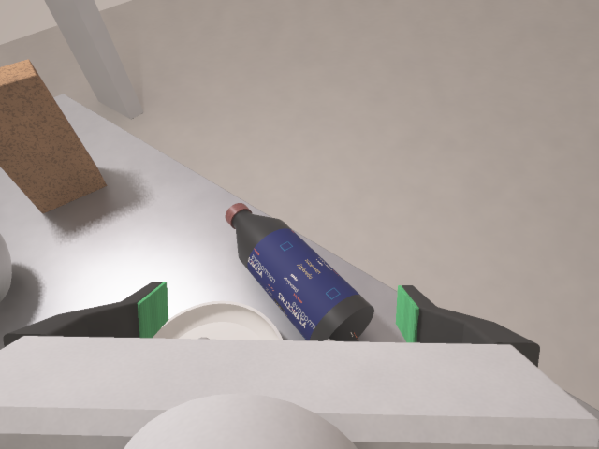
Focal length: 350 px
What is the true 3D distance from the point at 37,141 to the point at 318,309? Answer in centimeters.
41.5 cm

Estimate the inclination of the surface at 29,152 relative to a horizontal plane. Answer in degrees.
90 deg

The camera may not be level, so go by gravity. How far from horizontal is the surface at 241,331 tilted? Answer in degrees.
1 deg

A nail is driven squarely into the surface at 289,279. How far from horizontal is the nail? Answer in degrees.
62 deg

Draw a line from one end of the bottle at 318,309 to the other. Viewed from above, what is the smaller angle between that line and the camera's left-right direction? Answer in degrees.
53 deg

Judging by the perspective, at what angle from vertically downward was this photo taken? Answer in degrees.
42 deg

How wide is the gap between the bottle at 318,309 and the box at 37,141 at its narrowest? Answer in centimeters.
23.4 cm

